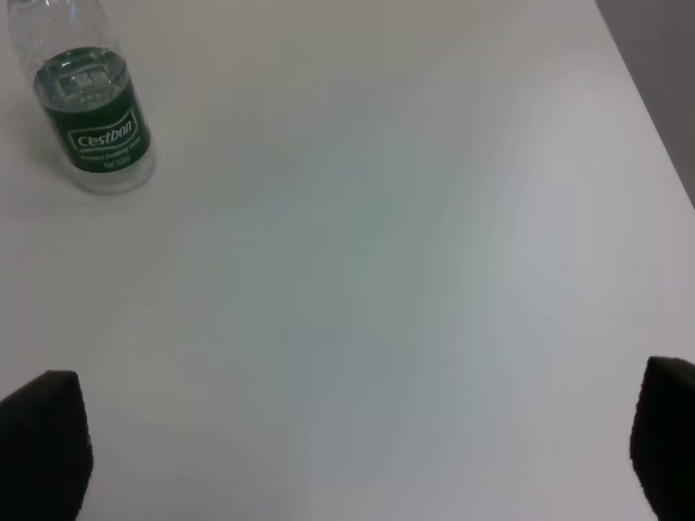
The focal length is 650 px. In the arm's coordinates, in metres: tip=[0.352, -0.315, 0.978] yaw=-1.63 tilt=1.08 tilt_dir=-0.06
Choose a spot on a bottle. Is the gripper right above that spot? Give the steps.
Bottle: pixel (63, 38)
Going straight down, the gripper lands: below the image
Gap right in the image ≈ -0.144 m
Gap up in the image ≈ 0.247 m
Image right, in the arm's axes = (cos(yaw), sin(yaw)) = (cos(-1.63), sin(-1.63)) = (-0.059, -0.998)
Image up, in the arm's axes = (-sin(yaw), cos(yaw)) = (0.998, -0.059)
Move = gap right * image right + gap up * image up = -0.144 * (-0.059, -0.998) + 0.247 * (0.998, -0.059) = (0.255, 0.129) m
New position = tip + move = (0.352, -0.315) + (0.255, 0.129) = (0.607, -0.186) m
Distance to move = sqrt(0.255^2 + 0.129^2) = 0.286 m
Lined up (within 0.02 m)? 0.286 >= 0.02, so no
